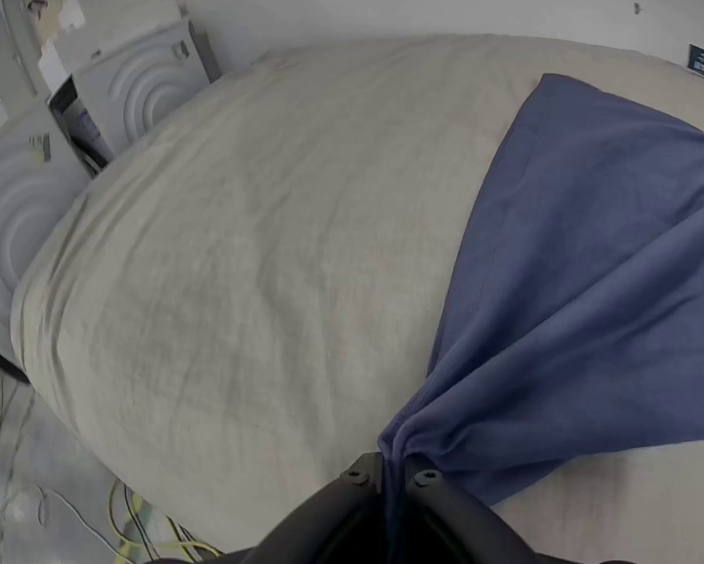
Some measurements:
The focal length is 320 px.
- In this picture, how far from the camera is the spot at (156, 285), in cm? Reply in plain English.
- The spot at (156, 285) is at a depth of 22.7 centimeters.
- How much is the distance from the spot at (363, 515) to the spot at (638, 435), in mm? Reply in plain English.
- The spot at (363, 515) and the spot at (638, 435) are 119 millimeters apart.
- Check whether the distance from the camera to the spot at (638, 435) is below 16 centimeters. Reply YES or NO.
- YES
